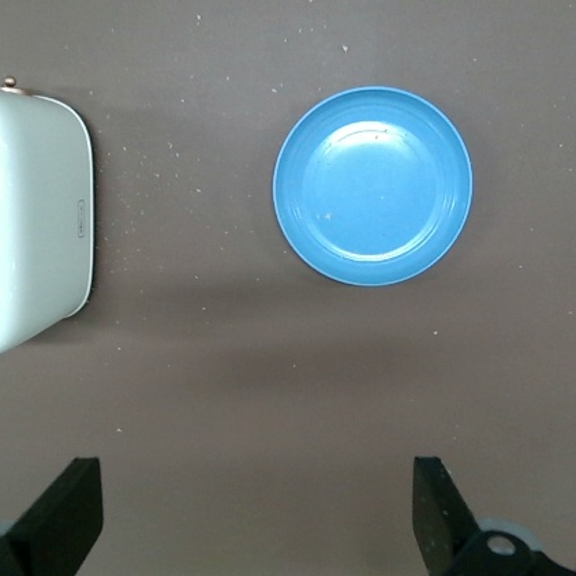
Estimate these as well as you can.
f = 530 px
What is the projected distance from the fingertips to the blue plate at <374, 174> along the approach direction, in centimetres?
approximately 39.2cm

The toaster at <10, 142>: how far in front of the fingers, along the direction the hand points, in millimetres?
approximately 254mm

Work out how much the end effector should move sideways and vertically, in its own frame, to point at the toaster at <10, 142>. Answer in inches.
left by 8.2in, then up by 5.4in

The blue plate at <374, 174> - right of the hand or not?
yep

